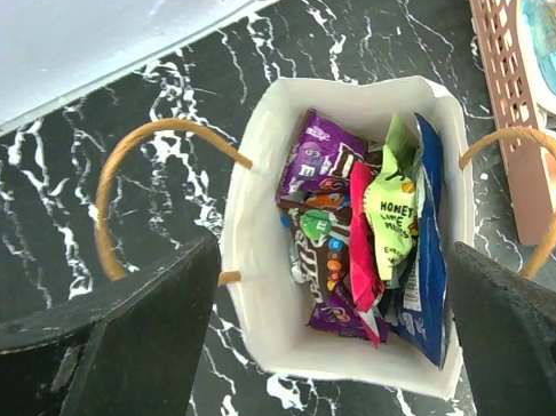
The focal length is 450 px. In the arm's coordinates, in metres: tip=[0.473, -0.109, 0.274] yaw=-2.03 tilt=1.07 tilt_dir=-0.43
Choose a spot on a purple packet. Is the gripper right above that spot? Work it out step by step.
Purple packet: at (325, 152)
Spot straight below the gripper: (344, 261)
Error right in the image ≈ -0.013 m
Error up in the image ≈ 0.067 m
Image right, in the arm's axes = (cos(yaw), sin(yaw)) = (cos(-2.03), sin(-2.03)) = (-0.443, -0.896)
Image up, in the arm's axes = (-sin(yaw), cos(yaw)) = (0.896, -0.443)
Move = error right × image right + error up × image up = -0.013 × (-0.443, -0.896) + 0.067 × (0.896, -0.443) = (0.066, -0.018) m
New position = tip + move = (0.473, -0.109) + (0.066, -0.018) = (0.539, -0.127) m
Distance to move = √(0.066² + (-0.018)²) = 0.068 m
Lined up (within 0.02 m)? 0.068 ≥ 0.02, so no
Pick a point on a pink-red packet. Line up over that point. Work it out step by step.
Pink-red packet: at (368, 287)
Spot straight below the gripper: (344, 261)
Error right in the image ≈ 0.012 m
Error up in the image ≈ -0.013 m
Image right, in the arm's axes = (cos(yaw), sin(yaw)) = (cos(-2.03), sin(-2.03)) = (-0.443, -0.896)
Image up, in the arm's axes = (-sin(yaw), cos(yaw)) = (0.896, -0.443)
Move = error right × image right + error up × image up = 0.012 × (-0.443, -0.896) + (-0.013) × (0.896, -0.443) = (-0.017, -0.005) m
New position = tip + move = (0.473, -0.109) + (-0.017, -0.005) = (0.456, -0.114) m
Distance to move = √((-0.017)² + (-0.005)²) = 0.018 m
Already lined up (within 0.02 m)? 0.018 < 0.02, so yes
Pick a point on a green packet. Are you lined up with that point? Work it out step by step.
Green packet: at (388, 206)
Spot straight below the gripper: (344, 261)
Error right in the image ≈ 0.024 m
Error up in the image ≈ 0.033 m
Image right, in the arm's axes = (cos(yaw), sin(yaw)) = (cos(-2.03), sin(-2.03)) = (-0.443, -0.896)
Image up, in the arm's axes = (-sin(yaw), cos(yaw)) = (0.896, -0.443)
Move = error right × image right + error up × image up = 0.024 × (-0.443, -0.896) + 0.033 × (0.896, -0.443) = (0.019, -0.036) m
New position = tip + move = (0.473, -0.109) + (0.019, -0.036) = (0.492, -0.145) m
Distance to move = √(0.019² + (-0.036)²) = 0.041 m
Lined up (within 0.02 m)? 0.041 ≥ 0.02, so no
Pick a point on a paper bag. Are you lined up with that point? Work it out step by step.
Paper bag: at (273, 304)
Spot straight below the gripper: (344, 261)
Error right in the image ≈ -0.042 m
Error up in the image ≈ -0.023 m
Image right, in the arm's axes = (cos(yaw), sin(yaw)) = (cos(-2.03), sin(-2.03)) = (-0.443, -0.896)
Image up, in the arm's axes = (-sin(yaw), cos(yaw)) = (0.896, -0.443)
Move = error right × image right + error up × image up = -0.042 × (-0.443, -0.896) + (-0.023) × (0.896, -0.443) = (-0.002, 0.048) m
New position = tip + move = (0.473, -0.109) + (-0.002, 0.048) = (0.471, -0.061) m
Distance to move = √((-0.002)² + 0.048²) = 0.048 m
Lined up (within 0.02 m)? 0.048 ≥ 0.02, so no
